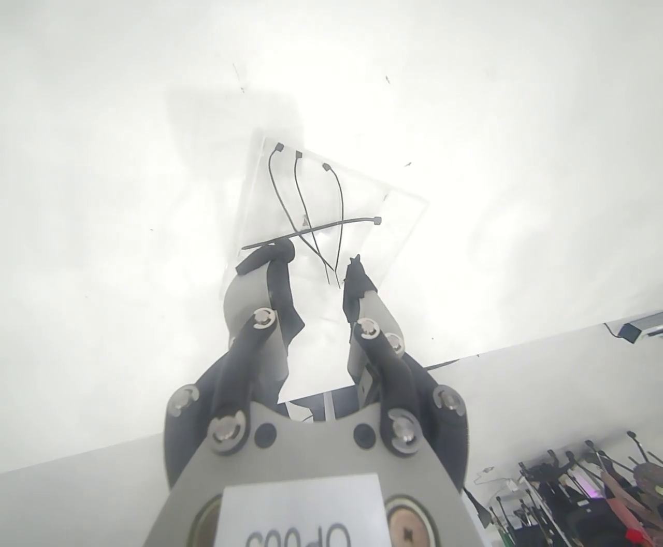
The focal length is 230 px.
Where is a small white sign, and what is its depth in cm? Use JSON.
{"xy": [332, 512], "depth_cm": 4.7}
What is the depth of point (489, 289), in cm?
21.9
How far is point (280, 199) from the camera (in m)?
0.151
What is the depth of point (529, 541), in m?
3.269
